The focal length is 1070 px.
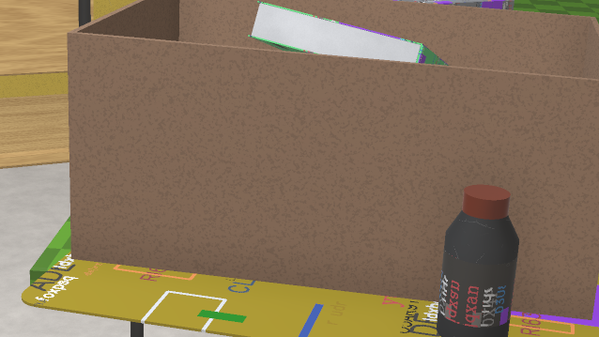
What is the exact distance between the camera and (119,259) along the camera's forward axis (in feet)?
2.605

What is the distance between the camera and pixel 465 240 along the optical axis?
2.223 ft

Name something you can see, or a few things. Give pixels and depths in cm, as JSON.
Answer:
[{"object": "bottle", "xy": [479, 270], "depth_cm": 67.7}]

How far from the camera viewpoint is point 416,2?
0.956 metres

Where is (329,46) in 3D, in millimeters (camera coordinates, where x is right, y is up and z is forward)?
(21, 87, 762)

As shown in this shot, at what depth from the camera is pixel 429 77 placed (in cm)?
71.1

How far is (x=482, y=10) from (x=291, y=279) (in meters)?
0.324

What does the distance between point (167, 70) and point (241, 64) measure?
5.3 cm

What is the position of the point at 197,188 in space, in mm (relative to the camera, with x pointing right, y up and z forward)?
(-72, -14, 765)

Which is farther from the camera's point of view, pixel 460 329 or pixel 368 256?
pixel 368 256

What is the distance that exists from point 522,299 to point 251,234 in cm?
19.7

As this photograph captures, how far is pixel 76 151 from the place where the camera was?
774 millimetres

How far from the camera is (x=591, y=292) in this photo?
735mm

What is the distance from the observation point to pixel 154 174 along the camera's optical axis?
0.768 metres

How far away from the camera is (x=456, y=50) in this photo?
95.8cm
